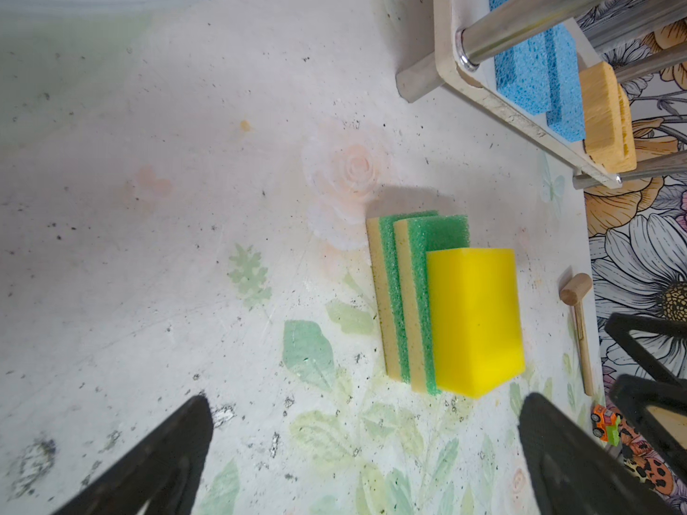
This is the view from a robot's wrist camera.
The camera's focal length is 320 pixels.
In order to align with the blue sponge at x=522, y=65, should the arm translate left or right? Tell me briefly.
I'm going with right.

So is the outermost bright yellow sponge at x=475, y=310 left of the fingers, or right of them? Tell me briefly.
Should be right.

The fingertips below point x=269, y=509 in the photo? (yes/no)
No.

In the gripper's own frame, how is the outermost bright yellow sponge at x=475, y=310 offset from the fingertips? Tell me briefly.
It's 68 mm right, 41 mm down and 95 mm forward.

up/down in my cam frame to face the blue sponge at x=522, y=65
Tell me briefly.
Up, in the image.

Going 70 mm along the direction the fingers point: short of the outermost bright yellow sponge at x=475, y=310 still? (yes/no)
Yes

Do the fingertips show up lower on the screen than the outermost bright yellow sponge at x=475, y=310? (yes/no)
Yes.

